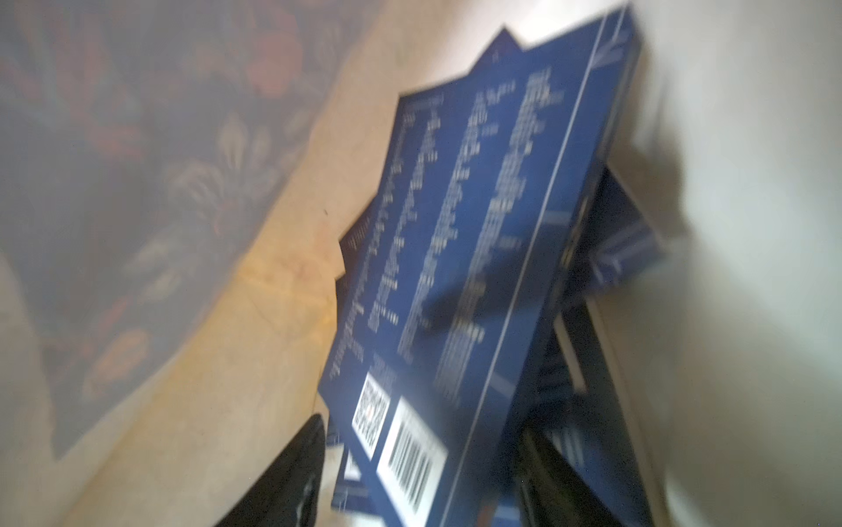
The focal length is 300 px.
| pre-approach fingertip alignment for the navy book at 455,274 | Right 1.3 cm; up 3.5 cm. |
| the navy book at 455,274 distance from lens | 10.8 cm. |
